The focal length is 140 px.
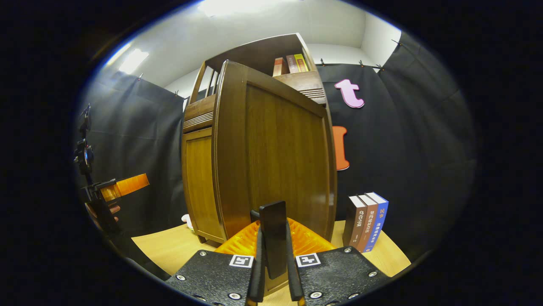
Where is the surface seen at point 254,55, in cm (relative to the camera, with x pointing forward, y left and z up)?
(61.6, 11.2, 70.2)

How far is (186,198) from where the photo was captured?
19.39 inches

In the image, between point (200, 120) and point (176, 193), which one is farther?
point (176, 193)

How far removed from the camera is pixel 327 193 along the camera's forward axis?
1.054 ft

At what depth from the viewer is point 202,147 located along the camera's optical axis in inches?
18.50

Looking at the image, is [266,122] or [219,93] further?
[266,122]

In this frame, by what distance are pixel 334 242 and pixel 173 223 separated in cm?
136.1

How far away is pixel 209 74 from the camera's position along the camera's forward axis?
1375 millimetres

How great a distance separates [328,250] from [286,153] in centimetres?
16.4

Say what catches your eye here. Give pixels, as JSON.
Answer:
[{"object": "pale wooden tabletop", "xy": [178, 250]}]

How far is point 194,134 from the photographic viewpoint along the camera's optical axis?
48.3 centimetres

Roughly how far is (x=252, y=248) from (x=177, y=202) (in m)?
1.366

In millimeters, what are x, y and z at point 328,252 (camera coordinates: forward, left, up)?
(62, -37, -72)

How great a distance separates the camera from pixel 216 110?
0.450ft

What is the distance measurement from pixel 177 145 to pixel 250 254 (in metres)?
1.425

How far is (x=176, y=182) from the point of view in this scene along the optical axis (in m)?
1.053

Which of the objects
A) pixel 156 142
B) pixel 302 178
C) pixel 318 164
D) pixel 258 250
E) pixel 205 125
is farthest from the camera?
pixel 156 142

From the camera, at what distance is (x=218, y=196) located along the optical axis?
13.2 cm
